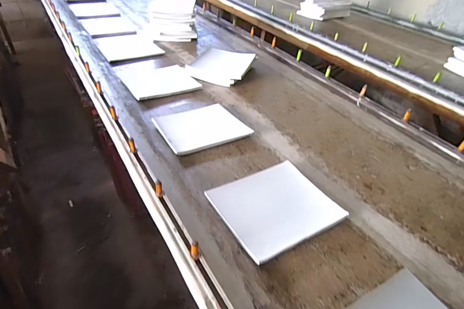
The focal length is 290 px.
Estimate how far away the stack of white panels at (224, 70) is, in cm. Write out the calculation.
Endpoints: (186, 65), (246, 73)
True size ≈ 26.5 cm
Apparent size = √((246 - 186)² + (73 - 65)²) = 61 px
Depth = focal length × true size / apparent size = 290 × 26.5 / 61 = 126.0 cm
